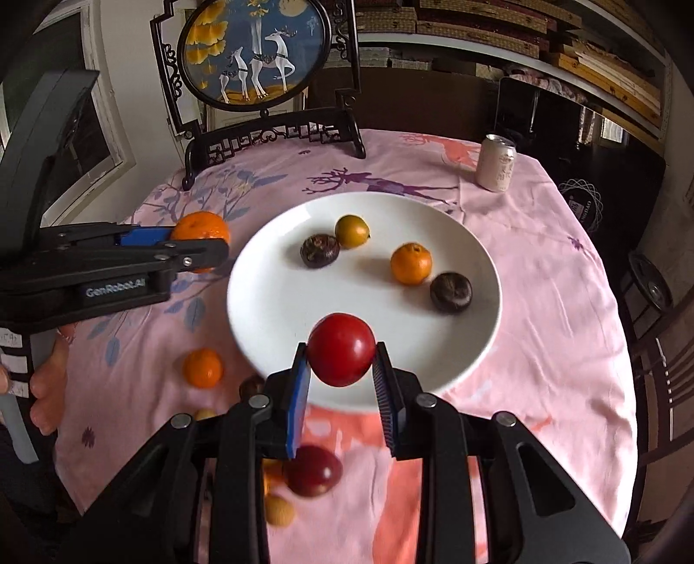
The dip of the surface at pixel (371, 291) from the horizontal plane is 0°.
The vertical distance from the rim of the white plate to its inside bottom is 0.03 m.
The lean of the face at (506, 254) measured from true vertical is 90°.
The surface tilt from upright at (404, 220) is 58°.
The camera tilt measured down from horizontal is 49°.
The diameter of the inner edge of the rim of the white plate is 0.24 m.
